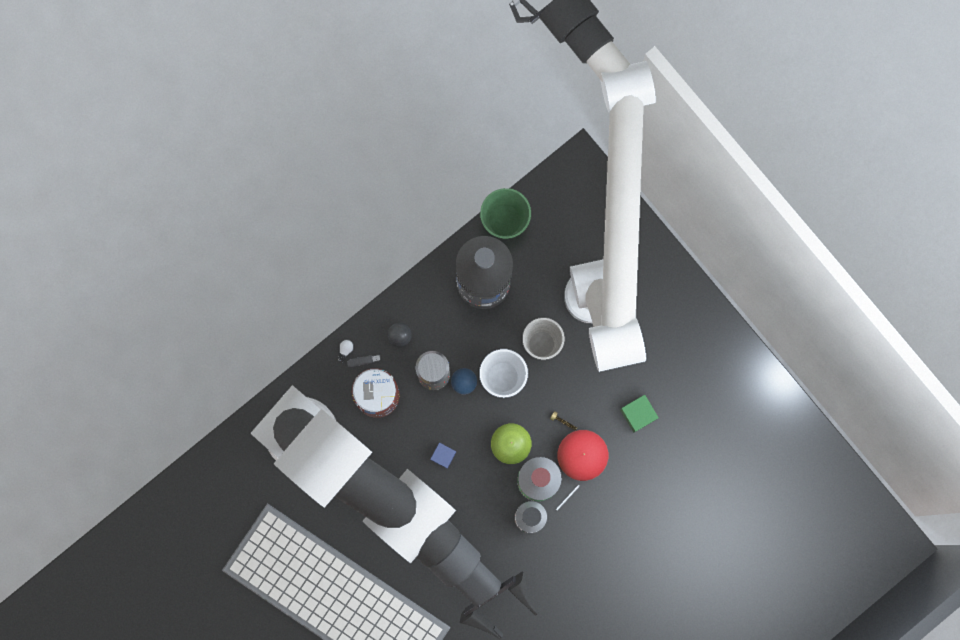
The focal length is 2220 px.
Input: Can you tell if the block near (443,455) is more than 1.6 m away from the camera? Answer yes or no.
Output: yes
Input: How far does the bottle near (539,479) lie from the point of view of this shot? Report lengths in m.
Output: 3.45 m
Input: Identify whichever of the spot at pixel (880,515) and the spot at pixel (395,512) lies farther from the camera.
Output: the spot at pixel (880,515)
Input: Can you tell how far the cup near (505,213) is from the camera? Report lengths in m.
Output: 3.66 m
